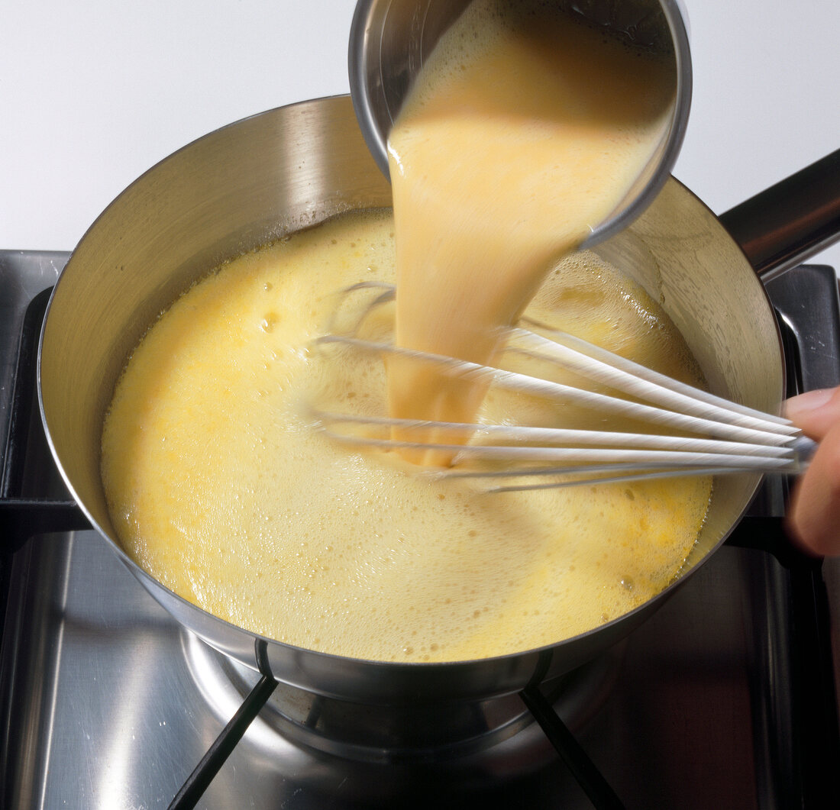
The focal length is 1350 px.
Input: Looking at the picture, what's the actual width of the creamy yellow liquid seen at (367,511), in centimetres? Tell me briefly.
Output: roughly 19.6 cm
